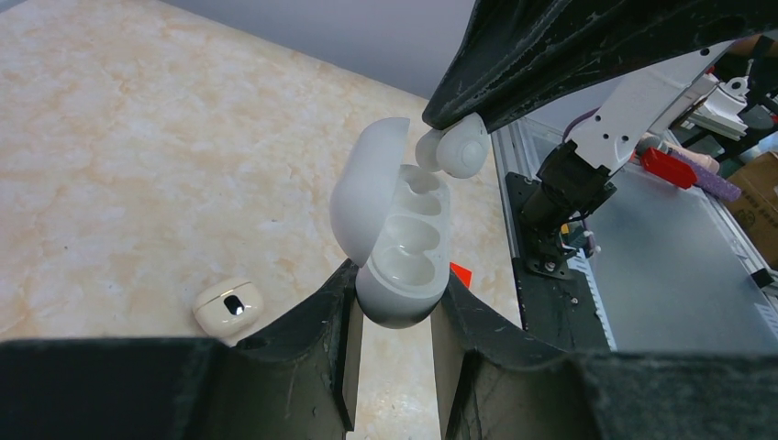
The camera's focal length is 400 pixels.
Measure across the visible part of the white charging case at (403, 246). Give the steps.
Physical span ≈ 5.7 cm
Edge pixels: (362, 132), (428, 314)
Span in pixels = √((428 - 362)² + (314 - 132)²) = 194 px
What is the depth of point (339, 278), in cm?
12.1
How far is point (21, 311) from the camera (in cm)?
29.8
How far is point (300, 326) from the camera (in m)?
0.084
